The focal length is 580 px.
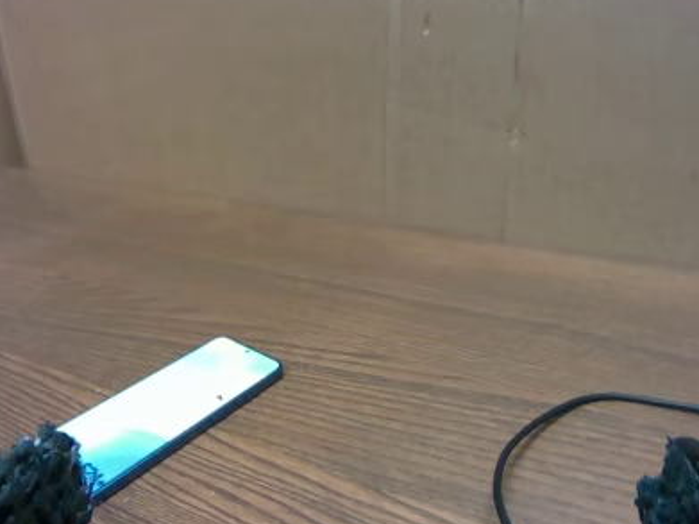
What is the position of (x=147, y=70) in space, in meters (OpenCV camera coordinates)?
(-0.280, -0.266, 0.815)

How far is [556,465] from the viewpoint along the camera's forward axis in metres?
0.340

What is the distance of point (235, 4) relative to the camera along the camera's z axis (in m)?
0.708

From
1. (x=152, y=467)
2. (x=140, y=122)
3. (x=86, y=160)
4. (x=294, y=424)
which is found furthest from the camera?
(x=86, y=160)

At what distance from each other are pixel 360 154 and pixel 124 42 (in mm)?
392

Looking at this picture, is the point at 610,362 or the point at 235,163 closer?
the point at 610,362

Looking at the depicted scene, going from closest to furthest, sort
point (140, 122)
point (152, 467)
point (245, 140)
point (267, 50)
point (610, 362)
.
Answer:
point (152, 467)
point (610, 362)
point (267, 50)
point (245, 140)
point (140, 122)

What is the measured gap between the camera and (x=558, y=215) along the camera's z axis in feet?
1.984

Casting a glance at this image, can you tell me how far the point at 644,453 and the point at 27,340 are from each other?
1.583 ft

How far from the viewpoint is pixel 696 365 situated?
41.8 centimetres

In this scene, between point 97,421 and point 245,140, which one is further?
point 245,140

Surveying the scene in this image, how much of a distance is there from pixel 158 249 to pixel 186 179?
0.211 meters

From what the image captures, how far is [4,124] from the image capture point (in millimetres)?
1019

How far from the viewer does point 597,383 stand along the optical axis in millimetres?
408

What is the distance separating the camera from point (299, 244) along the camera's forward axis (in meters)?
0.667

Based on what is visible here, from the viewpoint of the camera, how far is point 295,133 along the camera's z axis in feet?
2.400

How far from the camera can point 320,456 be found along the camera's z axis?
359 mm

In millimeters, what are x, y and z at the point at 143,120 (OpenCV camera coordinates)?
(-297, -205, 852)

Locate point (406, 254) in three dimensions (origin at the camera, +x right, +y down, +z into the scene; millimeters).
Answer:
(62, -8, 626)

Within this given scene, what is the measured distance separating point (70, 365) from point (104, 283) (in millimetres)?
148

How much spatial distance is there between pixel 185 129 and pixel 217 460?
0.571 m

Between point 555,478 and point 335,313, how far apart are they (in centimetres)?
24.1

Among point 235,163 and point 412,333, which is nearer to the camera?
point 412,333
